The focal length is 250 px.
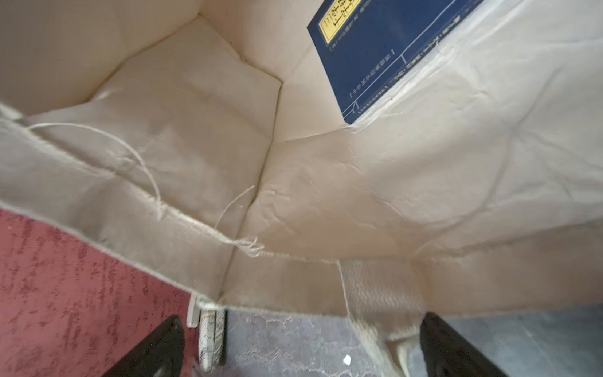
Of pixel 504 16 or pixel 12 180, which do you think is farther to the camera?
pixel 504 16

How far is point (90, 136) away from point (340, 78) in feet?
0.627

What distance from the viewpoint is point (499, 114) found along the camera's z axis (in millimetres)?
135

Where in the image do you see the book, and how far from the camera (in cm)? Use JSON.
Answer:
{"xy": [399, 42], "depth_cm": 18.9}

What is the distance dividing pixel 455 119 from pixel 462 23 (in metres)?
0.055

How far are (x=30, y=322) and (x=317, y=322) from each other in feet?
1.650

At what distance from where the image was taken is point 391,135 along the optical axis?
0.189 m

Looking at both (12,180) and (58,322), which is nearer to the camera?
(12,180)

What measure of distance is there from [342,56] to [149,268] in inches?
8.47

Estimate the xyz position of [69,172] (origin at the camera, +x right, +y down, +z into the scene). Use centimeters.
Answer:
(-10.4, -0.7, 10.8)

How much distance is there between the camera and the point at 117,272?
1.584 ft

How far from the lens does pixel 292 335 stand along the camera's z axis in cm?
27.0

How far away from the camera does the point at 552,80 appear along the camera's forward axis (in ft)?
0.393

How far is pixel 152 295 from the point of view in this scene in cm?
51.3

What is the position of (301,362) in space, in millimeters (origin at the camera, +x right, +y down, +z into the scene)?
(0, 168, 251)

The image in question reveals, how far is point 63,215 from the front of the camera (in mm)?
100

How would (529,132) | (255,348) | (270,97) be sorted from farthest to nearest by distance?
(255,348)
(270,97)
(529,132)

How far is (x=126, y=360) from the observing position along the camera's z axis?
70mm
